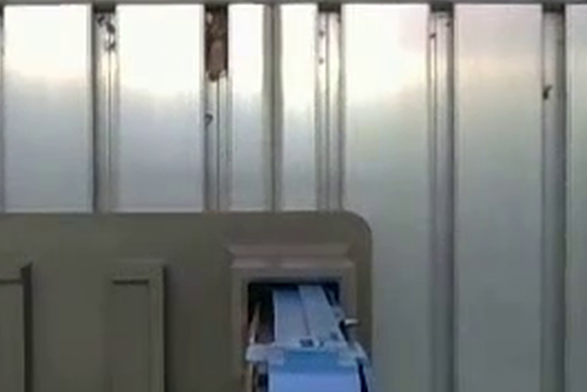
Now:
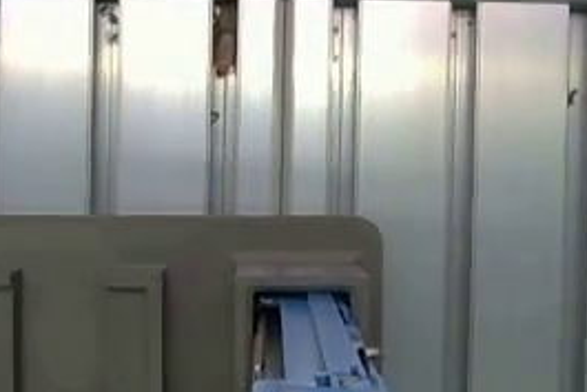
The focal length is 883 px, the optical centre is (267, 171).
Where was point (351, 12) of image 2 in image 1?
[335, 16]
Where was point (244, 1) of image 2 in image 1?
[234, 8]
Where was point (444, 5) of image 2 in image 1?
[422, 8]
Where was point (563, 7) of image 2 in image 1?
[536, 7]
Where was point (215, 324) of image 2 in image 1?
[213, 314]
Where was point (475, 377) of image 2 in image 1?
[460, 360]
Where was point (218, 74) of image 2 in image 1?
[211, 78]
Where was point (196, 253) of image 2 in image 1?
[193, 247]
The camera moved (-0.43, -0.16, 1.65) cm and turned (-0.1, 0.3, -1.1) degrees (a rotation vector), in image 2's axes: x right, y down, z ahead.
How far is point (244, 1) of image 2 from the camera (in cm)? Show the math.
In image 1: (234, 8)
Lens distortion: small
Without the rotation = (234, 8) rotated by (0.1, -0.3, 1.1) degrees = (233, 6)
Shift in x = 233 - 244 = -11 px
Pixels from centre = 233 - 267 = -34 px
Depth = (focal length * move right - pixels from centre * move ahead) / shift = (883 * (-0.43) - (-34) * 1.65) / (-11) = (-379.69 - (-56.1)) / (-11) = -323.59 / (-11) = 29.4 cm
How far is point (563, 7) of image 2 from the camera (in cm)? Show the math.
In image 1: (536, 7)
Lens distortion: small
Without the rotation = (536, 7) rotated by (0.1, -0.3, 1.1) degrees = (534, 11)
Shift in x = 534 - 563 = -29 px
Pixels from centre = 534 - 267 = 267 px
Depth = (focal length * move right - pixels from centre * move ahead) / shift = (883 * (-0.43) - 267 * 1.65) / (-29) = (-379.69 - 440.55) / (-29) = -820.24 / (-29) = 28.3 cm
